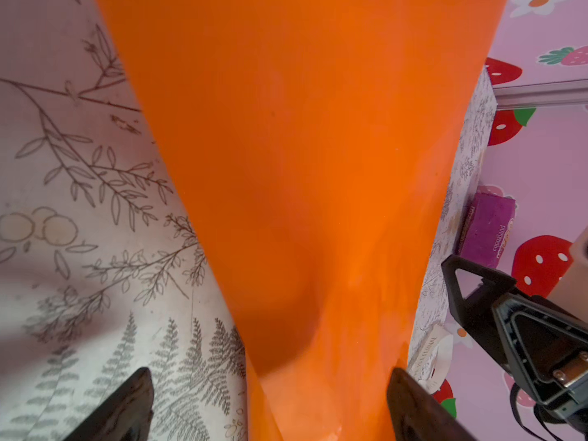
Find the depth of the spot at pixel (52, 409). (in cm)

about 8.8cm

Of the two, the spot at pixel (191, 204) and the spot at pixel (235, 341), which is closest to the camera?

the spot at pixel (191, 204)

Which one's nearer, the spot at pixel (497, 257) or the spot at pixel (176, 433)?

the spot at pixel (176, 433)

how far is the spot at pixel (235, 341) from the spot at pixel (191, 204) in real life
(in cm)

about 7.9cm

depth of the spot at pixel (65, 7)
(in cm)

about 7.4cm

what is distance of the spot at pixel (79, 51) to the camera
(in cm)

about 7.8cm

